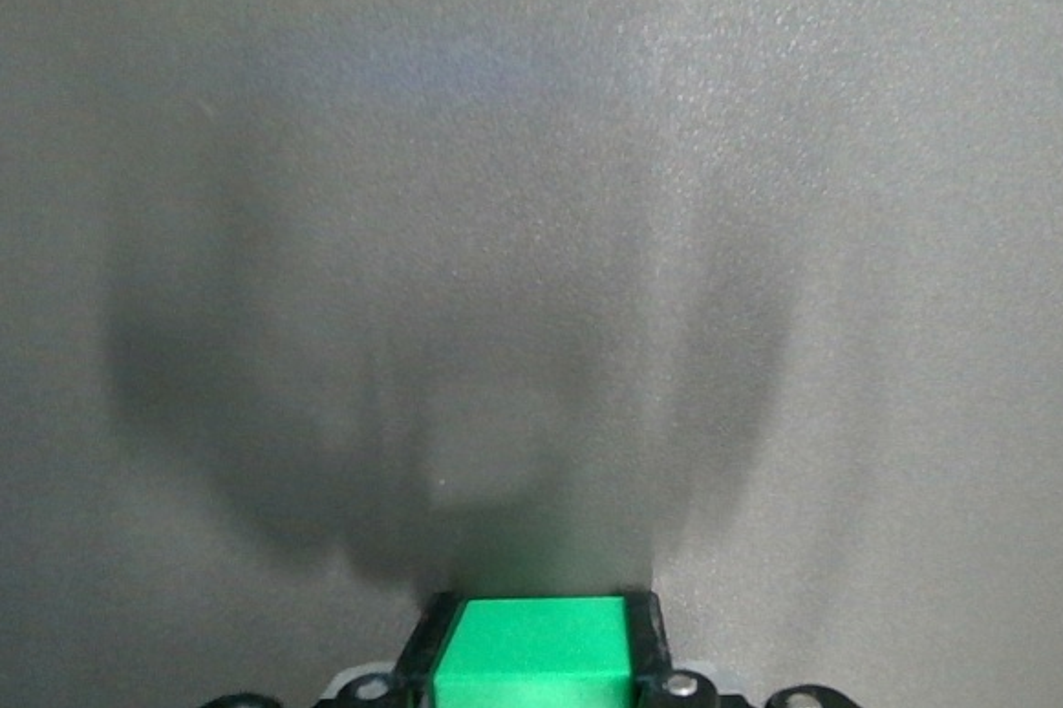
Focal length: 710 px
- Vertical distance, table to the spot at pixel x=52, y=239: 0.0 centimeters
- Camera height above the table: 14.9 centimeters
